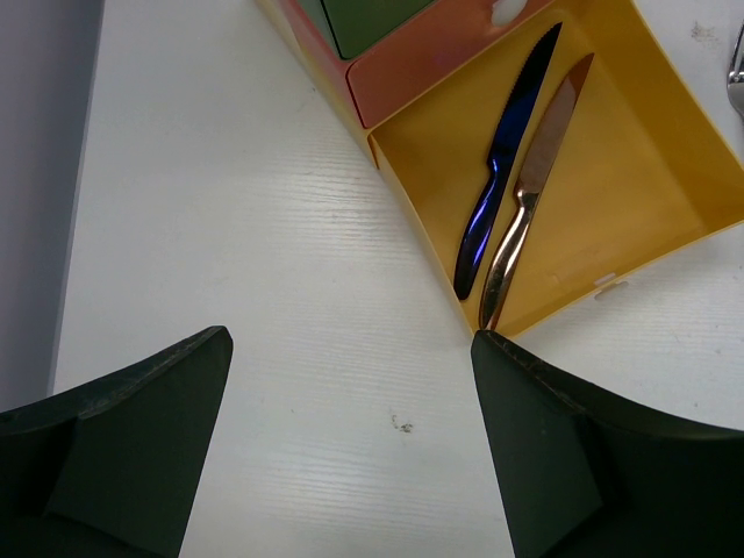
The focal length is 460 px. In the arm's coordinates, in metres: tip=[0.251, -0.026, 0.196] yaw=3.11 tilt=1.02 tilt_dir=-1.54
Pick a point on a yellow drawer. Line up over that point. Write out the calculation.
Yellow drawer: at (651, 152)
Going straight down, the gripper lands at: (386, 343)
Error right in the image ≈ 0.192 m
Error up in the image ≈ 0.135 m
Image right, in the arm's axes = (cos(yaw), sin(yaw)) = (cos(3.11), sin(3.11)) = (-1.000, 0.032)
Image up, in the arm's axes = (-sin(yaw), cos(yaw)) = (-0.032, -1.000)
Move = error right * image right + error up * image up = 0.192 * (-1.000, 0.032) + 0.135 * (-0.032, -1.000) = (-0.196, -0.129) m
Target = tip + move = (0.251, -0.026) + (-0.196, -0.129) = (0.055, -0.155) m
Distance to move = sqrt((-0.196)^2 + (-0.129)^2) = 0.235 m
Lined up to begin with (within 0.02 m)? 0.235 >= 0.02, so no
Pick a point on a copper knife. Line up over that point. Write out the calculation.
Copper knife: at (530, 197)
Going straight down, the gripper lands at: (386, 343)
Error right in the image ≈ 0.106 m
Error up in the image ≈ 0.104 m
Image right, in the arm's axes = (cos(yaw), sin(yaw)) = (cos(3.11), sin(3.11)) = (-1.000, 0.032)
Image up, in the arm's axes = (-sin(yaw), cos(yaw)) = (-0.032, -1.000)
Move = error right * image right + error up * image up = 0.106 * (-1.000, 0.032) + 0.104 * (-0.032, -1.000) = (-0.109, -0.101) m
Target = tip + move = (0.251, -0.026) + (-0.109, -0.101) = (0.142, -0.127) m
Distance to move = sqrt((-0.109)^2 + (-0.101)^2) = 0.149 m
Lined up to begin with (within 0.02 m)? 0.149 >= 0.02, so no
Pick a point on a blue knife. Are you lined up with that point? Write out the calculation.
Blue knife: at (494, 186)
Going straight down, the gripper lands at: (386, 343)
Error right in the image ≈ 0.080 m
Error up in the image ≈ 0.113 m
Image right, in the arm's axes = (cos(yaw), sin(yaw)) = (cos(3.11), sin(3.11)) = (-1.000, 0.032)
Image up, in the arm's axes = (-sin(yaw), cos(yaw)) = (-0.032, -1.000)
Move = error right * image right + error up * image up = 0.080 * (-1.000, 0.032) + 0.113 * (-0.032, -1.000) = (-0.084, -0.110) m
Target = tip + move = (0.251, -0.026) + (-0.084, -0.110) = (0.167, -0.136) m
Distance to move = sqrt((-0.084)^2 + (-0.110)^2) = 0.138 m
Lined up (within 0.02 m)? 0.138 >= 0.02, so no
